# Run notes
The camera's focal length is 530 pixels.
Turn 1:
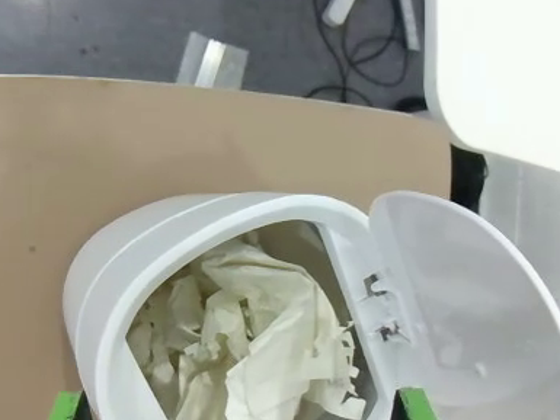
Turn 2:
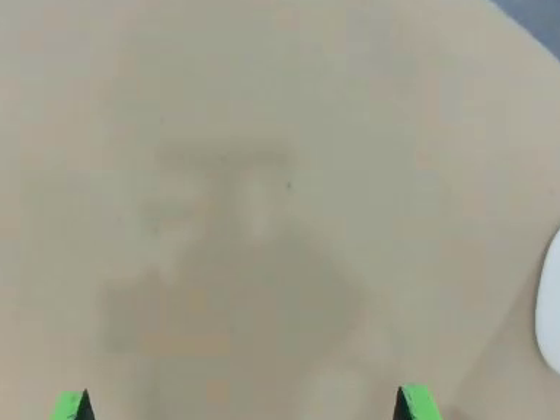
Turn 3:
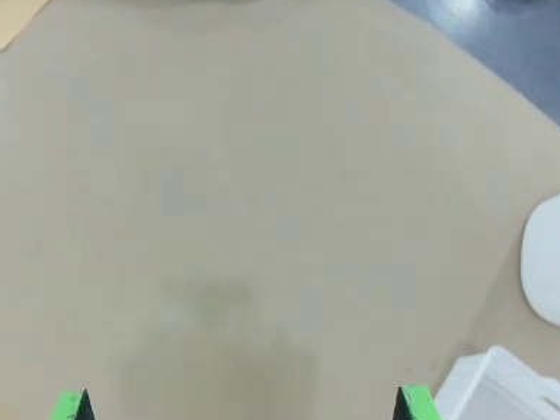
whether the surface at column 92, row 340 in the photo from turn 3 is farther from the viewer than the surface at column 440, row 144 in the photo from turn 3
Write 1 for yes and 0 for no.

0

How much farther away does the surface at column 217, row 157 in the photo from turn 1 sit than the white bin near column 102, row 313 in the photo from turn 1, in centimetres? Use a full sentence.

Along the optical axis, the surface at column 217, row 157 in the photo from turn 1 is offset behind the white bin near column 102, row 313 in the photo from turn 1 by 15.1 cm.

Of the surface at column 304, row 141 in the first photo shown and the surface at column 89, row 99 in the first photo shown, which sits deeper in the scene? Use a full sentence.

Of the surface at column 304, row 141 in the first photo shown and the surface at column 89, row 99 in the first photo shown, the more remote from the camera is the surface at column 304, row 141 in the first photo shown.

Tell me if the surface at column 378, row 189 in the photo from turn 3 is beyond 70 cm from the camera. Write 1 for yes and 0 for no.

0

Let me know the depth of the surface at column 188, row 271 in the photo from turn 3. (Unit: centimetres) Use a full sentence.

The surface at column 188, row 271 in the photo from turn 3 lies at roughly 45.5 cm from the camera.

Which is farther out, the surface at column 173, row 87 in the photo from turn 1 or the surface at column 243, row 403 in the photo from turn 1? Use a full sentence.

Comparing the surface at column 173, row 87 in the photo from turn 1 with the surface at column 243, row 403 in the photo from turn 1, the object at greater depth is the surface at column 173, row 87 in the photo from turn 1.

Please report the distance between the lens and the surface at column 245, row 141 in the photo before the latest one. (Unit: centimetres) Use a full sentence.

The surface at column 245, row 141 in the photo before the latest one appears at a camera distance of 33.4 cm.

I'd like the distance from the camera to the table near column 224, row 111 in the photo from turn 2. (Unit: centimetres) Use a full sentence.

The table near column 224, row 111 in the photo from turn 2 sits 33.3 cm from the camera.

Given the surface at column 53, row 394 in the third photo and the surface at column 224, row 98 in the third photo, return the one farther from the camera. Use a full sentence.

Given the surface at column 53, row 394 in the third photo and the surface at column 224, row 98 in the third photo, the farther one from the lens is the surface at column 224, row 98 in the third photo.

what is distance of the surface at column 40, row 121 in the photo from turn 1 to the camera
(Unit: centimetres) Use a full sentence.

From where the picture was taken, the surface at column 40, row 121 in the photo from turn 1 is about 26.7 cm away.

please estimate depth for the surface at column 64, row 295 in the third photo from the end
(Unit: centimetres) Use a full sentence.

Measured from the camera, the surface at column 64, row 295 in the third photo from the end is 27.0 cm away.

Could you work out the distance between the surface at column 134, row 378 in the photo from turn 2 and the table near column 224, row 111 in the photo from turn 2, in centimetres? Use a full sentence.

distance from the surface at column 134, row 378 in the photo from turn 2 to the table near column 224, row 111 in the photo from turn 2 is roughly 18.2 cm

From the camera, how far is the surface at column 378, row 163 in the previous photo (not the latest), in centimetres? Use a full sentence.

Seen from the camera, the surface at column 378, row 163 in the previous photo (not the latest) lies at a depth of 34.4 cm.

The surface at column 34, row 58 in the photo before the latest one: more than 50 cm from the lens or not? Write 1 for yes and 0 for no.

0

